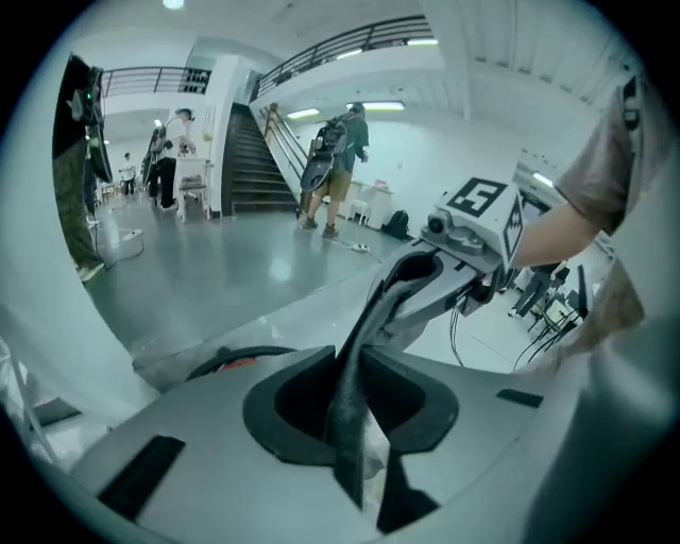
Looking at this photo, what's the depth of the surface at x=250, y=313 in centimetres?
about 74.2 cm
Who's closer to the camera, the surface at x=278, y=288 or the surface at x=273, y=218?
the surface at x=278, y=288
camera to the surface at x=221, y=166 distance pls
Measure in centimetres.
about 142.1 cm
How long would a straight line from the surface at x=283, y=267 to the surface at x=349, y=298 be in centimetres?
about 54.5 cm
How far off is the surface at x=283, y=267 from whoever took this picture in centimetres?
about 116.9 cm
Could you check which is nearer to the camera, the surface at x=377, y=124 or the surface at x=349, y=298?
the surface at x=349, y=298
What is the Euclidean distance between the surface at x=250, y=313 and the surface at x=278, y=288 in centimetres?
about 25.6 cm
